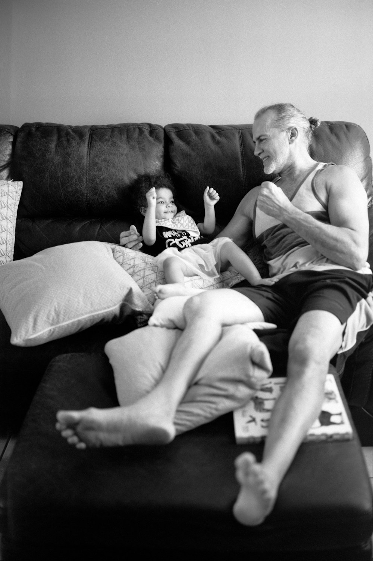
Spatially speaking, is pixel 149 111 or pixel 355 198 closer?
pixel 355 198

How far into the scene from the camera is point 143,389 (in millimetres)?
1233

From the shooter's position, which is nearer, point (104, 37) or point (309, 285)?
point (309, 285)

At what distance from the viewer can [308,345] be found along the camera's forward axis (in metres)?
1.28

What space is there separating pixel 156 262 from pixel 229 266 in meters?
0.29

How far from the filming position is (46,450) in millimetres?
1149

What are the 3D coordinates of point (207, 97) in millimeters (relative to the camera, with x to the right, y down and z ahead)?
(109, -928, 2576)

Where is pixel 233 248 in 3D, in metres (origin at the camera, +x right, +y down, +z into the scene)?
(0.18, -0.12, 1.92)

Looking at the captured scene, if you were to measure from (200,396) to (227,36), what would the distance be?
199 centimetres

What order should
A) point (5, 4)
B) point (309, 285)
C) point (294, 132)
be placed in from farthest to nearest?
point (5, 4)
point (294, 132)
point (309, 285)

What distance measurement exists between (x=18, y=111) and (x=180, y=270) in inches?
54.2

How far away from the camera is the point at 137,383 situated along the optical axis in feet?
4.11

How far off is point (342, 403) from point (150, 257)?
1026mm

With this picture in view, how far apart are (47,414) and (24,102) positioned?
1895mm

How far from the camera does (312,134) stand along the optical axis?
2105 millimetres

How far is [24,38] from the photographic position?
2.54m

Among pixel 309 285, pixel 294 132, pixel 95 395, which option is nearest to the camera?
pixel 95 395

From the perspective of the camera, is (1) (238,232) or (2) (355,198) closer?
(2) (355,198)

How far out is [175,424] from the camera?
3.83 feet

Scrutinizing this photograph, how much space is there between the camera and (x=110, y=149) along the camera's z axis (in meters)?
2.19

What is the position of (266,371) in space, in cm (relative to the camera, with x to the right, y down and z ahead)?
(19, 21, 121)

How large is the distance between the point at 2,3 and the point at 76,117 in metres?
0.65

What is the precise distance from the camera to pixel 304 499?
3.35ft
